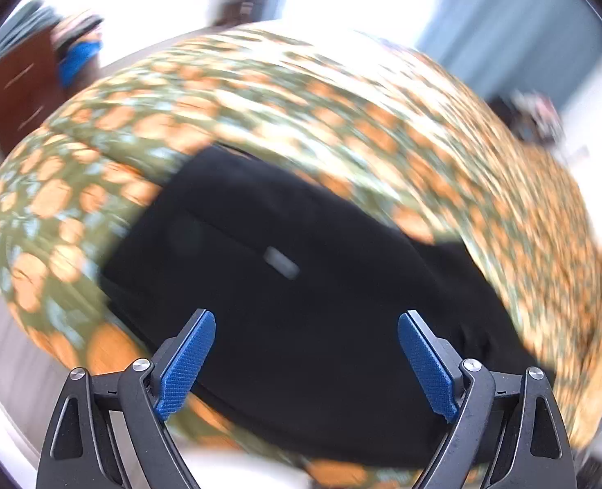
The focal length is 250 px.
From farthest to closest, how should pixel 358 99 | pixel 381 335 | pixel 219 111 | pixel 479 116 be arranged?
pixel 479 116, pixel 358 99, pixel 219 111, pixel 381 335

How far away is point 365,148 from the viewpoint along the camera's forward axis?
340mm

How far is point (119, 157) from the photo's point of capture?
0.698 feet

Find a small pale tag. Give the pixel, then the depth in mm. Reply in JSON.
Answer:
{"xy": [282, 262], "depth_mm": 196}

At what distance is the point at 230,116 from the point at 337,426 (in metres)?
0.349

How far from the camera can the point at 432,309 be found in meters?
0.218

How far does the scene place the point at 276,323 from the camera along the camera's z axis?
0.172 m

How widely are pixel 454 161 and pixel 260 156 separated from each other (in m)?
0.375

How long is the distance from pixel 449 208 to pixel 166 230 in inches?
15.54

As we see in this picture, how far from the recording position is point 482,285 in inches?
10.03

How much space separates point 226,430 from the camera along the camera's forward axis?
0.136 meters

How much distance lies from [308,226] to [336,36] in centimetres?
87.5

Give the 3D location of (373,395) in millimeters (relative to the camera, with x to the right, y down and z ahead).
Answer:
(56, 118, 166)

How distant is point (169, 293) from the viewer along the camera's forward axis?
6.17 inches

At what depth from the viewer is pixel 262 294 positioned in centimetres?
18.0

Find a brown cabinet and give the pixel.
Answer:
[18, 91]

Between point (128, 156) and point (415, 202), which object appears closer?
point (128, 156)

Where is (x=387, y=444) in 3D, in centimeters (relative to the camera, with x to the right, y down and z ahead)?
(7.2, 16.8, 15.3)

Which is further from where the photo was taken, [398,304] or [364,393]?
[398,304]
